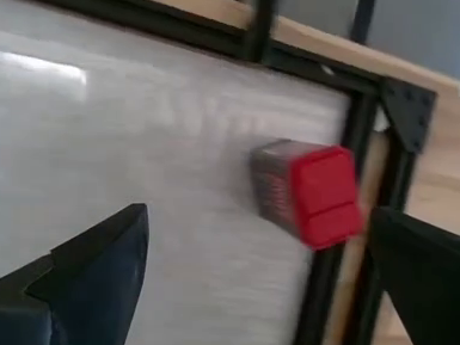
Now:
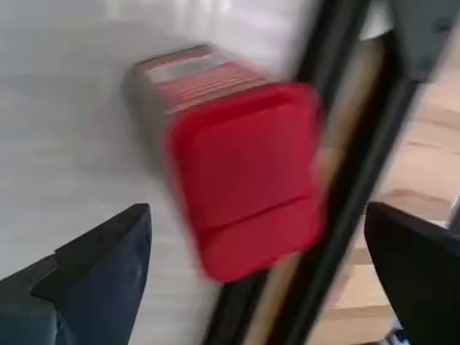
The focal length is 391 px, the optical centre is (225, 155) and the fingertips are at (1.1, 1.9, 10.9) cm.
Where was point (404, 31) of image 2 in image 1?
[397, 125]
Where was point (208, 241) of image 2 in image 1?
[308, 221]
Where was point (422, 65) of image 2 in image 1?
[413, 143]
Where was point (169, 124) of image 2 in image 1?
[290, 166]
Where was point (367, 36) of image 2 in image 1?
[377, 130]
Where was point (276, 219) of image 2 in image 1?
[340, 207]
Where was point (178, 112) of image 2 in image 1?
[290, 158]
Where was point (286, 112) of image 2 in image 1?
[341, 158]
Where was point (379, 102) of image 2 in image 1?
[392, 168]
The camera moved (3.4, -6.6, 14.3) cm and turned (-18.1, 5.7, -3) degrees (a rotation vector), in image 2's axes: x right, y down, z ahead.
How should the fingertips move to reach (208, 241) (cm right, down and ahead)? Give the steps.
Match in image 1: (308, 221)
Lens distortion: small
With the camera's turn undone = (308, 221) rotated by (18.1, -5.7, 3) degrees = (267, 100)
Shift in y = 100 - 241 = -141 px
Pixels from centre = 100 - 155 = -55 px
Depth = (focal length * move down - pixels from centre * move ahead) / shift = (391 * (-6.6) - (-55) * 14.3) / (-141) = (-2580.6 - (-786.5)) / (-141) = -1794.1 / (-141) = 12.7 cm
Right of the camera = (x - centre x) * depth / focal length = (208 - 225) * 12.7 / 391 = -0.6 cm
Down from the camera = (y - centre y) * depth / focal length = (241 - 155) * 12.7 / 391 = 2.8 cm
From the fingertips = (right, down, depth) - fingertips = (-0.6, 2.8, 12.7) - (1.1, 1.9, 10.9) = (-1.7, 0.9, 1.8) cm
Between the fingers? maybe
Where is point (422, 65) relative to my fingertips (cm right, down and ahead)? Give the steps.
Match in image 1: (413, 143)
Lens distortion: small
With the camera's turn undone = (413, 143) rotated by (18.1, -5.7, 3) degrees = (380, 26)
Shift in x = 380 - 422 = -42 px
Pixels from centre = 380 - 225 = 155 px
Depth = (focal length * move right - pixels from centre * move ahead) / shift = (391 * 3.4 - 155 * 14.3) / (-42) = (1329.4 - 2216.5) / (-42) = -887.1 / (-42) = 21.1 cm
Right of the camera ≈ 10.7 cm
Down from the camera ≈ -5.0 cm
From the fingertips = (right, down, depth) - fingertips = (10.7, -5.0, 21.1) - (1.1, 1.9, 10.9) = (9.6, -6.9, 10.2) cm
Between the fingers? no
